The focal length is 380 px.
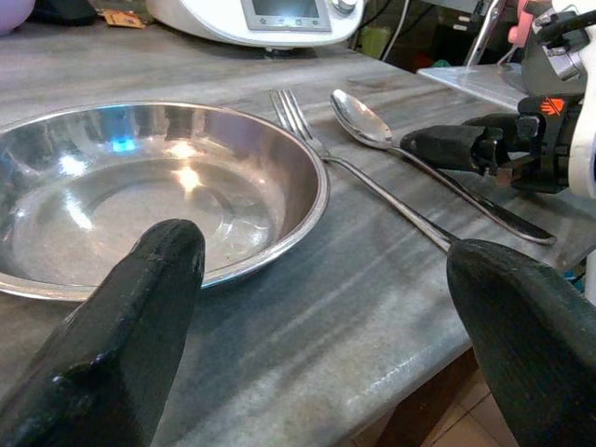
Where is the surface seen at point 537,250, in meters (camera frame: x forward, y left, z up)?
(0.220, -0.137, -0.014)

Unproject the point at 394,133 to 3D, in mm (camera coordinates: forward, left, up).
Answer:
(332, -80, 82)

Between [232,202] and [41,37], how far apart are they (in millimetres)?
394

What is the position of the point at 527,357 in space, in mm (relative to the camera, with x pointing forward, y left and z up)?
(69, -41, -24)

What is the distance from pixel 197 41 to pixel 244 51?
0.225 ft

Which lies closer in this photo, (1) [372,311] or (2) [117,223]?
(1) [372,311]

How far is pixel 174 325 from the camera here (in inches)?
3.16

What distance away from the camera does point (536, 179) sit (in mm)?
239

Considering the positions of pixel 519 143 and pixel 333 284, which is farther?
pixel 519 143

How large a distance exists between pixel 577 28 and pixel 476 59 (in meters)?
0.487

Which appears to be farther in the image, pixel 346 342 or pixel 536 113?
pixel 536 113

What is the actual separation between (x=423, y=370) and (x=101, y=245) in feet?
0.503

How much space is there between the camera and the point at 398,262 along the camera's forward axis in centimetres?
19.5

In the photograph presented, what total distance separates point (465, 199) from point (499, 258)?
0.612 ft

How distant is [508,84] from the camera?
0.558m

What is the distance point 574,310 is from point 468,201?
200 mm

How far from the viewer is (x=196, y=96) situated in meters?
0.339

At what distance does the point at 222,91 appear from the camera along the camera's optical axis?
357 mm

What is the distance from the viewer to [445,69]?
0.589 m

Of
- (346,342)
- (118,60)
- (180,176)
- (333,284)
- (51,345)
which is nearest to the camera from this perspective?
(51,345)

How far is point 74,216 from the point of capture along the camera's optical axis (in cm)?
18.5

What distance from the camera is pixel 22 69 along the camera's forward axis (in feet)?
1.121

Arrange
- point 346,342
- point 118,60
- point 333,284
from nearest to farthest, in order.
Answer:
point 346,342 < point 333,284 < point 118,60
